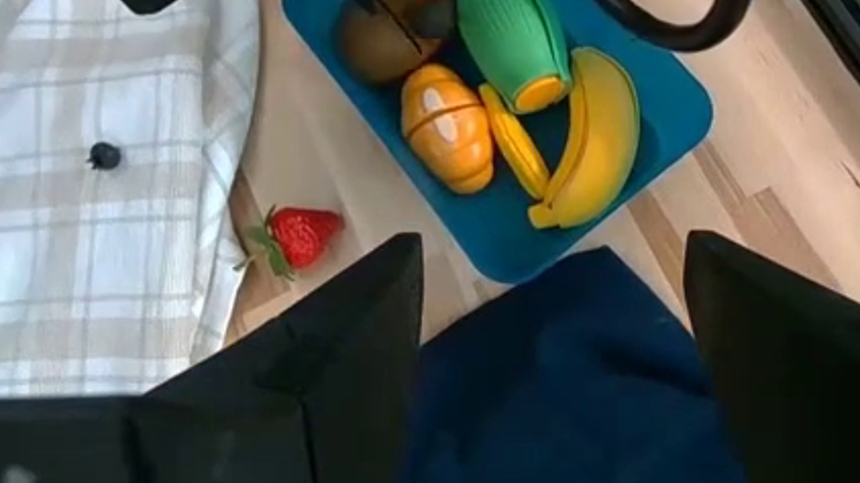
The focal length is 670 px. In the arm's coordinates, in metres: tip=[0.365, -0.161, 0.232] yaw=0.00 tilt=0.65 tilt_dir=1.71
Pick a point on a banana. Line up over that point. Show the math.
Banana: pixel (589, 145)
Spot straight below the gripper: (569, 312)
Offset right in the picture ≈ 0.011 m
Offset up in the picture ≈ 0.078 m
Picture right, in the arm's axes = (cos(yaw), sin(yaw)) = (cos(0.00), sin(0.00)) = (1.000, 0.000)
Picture up, in the arm's axes = (-sin(yaw), cos(yaw)) = (0.000, 1.000)
Move = offset right * picture right + offset up * picture up = 0.011 * (1.000, 0.000) + 0.078 * (0.000, 1.000) = (0.011, 0.078) m
Target = tip + move = (0.365, -0.161) + (0.011, 0.078) = (0.376, -0.083) m
Distance to move = sqrt(0.011^2 + 0.078^2) = 0.079 m
Lined up before the move (within 0.02 m)? 0.079 >= 0.02, so no
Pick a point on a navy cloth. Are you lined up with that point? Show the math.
Navy cloth: pixel (549, 369)
Spot straight below the gripper: (569, 312)
Offset right in the picture ≈ -0.010 m
Offset up in the picture ≈ -0.026 m
Picture right, in the arm's axes = (cos(yaw), sin(yaw)) = (cos(0.00), sin(0.00)) = (1.000, 0.000)
Picture up, in the arm's axes = (-sin(yaw), cos(yaw)) = (0.000, 1.000)
Move = offset right * picture right + offset up * picture up = -0.010 * (1.000, 0.000) + (-0.026) * (0.000, 1.000) = (-0.010, -0.026) m
Target = tip + move = (0.365, -0.161) + (-0.010, -0.026) = (0.355, -0.187) m
Distance to move = sqrt((-0.010)^2 + (-0.026)^2) = 0.028 m
Lined up (within 0.02 m)? 0.028 >= 0.02, so no
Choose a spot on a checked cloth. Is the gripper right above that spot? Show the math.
Checked cloth: pixel (39, 125)
Spot straight below the gripper: (569, 312)
Offset right in the picture ≈ -0.286 m
Offset up in the picture ≈ 0.099 m
Picture right, in the arm's axes = (cos(yaw), sin(yaw)) = (cos(0.00), sin(0.00)) = (1.000, 0.000)
Picture up, in the arm's axes = (-sin(yaw), cos(yaw)) = (0.000, 1.000)
Move = offset right * picture right + offset up * picture up = -0.286 * (1.000, 0.000) + 0.099 * (0.000, 1.000) = (-0.286, 0.099) m
Target = tip + move = (0.365, -0.161) + (-0.286, 0.099) = (0.079, -0.062) m
Distance to move = sqrt((-0.286)^2 + 0.099^2) = 0.303 m
Lined up (within 0.02 m)? 0.303 >= 0.02, so no
